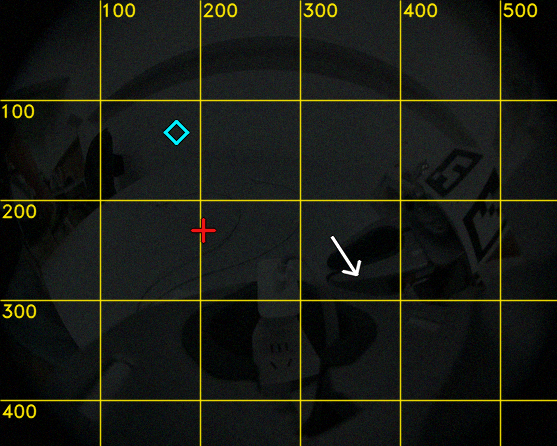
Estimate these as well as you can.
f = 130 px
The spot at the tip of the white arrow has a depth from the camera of 10.9 centimetres.
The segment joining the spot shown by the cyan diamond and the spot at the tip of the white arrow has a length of 136.6 centimetres.
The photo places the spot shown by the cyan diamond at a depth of 79.0 centimetres.
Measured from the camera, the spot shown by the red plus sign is 24.2 centimetres away.
